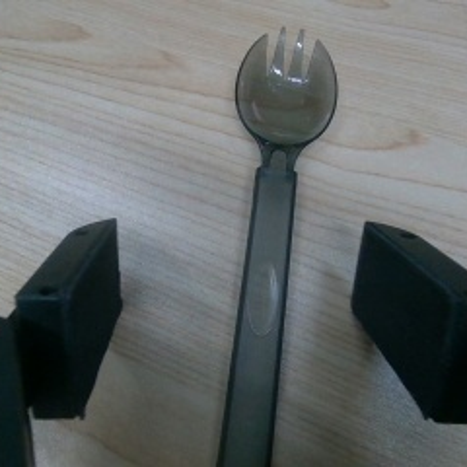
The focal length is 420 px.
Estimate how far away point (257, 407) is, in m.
0.094
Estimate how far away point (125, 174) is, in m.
0.125
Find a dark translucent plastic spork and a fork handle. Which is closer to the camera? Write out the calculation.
Dark translucent plastic spork: at (287, 102), depth ≈ 12.7 cm
Fork handle: at (246, 442), depth ≈ 9.2 cm
Depths: 9.2 < 12.7
Closer: fork handle
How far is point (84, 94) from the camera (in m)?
0.139
